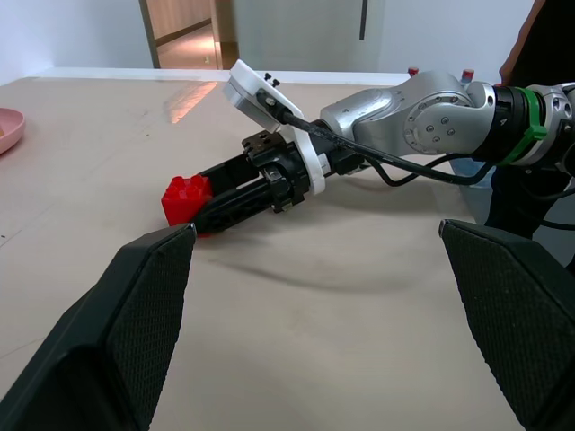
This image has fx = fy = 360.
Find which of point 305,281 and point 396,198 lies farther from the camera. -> Point 396,198 is the farther one.
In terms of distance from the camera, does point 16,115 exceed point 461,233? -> Yep.
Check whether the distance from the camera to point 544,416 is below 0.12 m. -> Yep.
